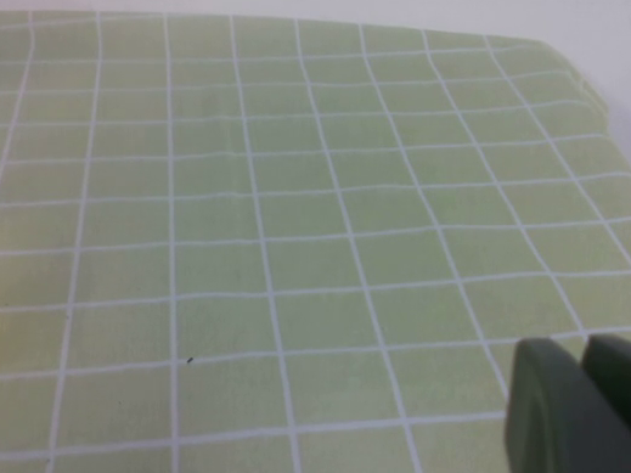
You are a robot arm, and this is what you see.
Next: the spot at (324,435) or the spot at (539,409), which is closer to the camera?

the spot at (539,409)

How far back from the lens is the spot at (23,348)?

32.6 centimetres

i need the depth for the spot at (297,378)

33.0 centimetres

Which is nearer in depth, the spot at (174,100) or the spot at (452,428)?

the spot at (452,428)

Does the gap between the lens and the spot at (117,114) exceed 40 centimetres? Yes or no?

yes

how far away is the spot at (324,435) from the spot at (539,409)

21.5 centimetres

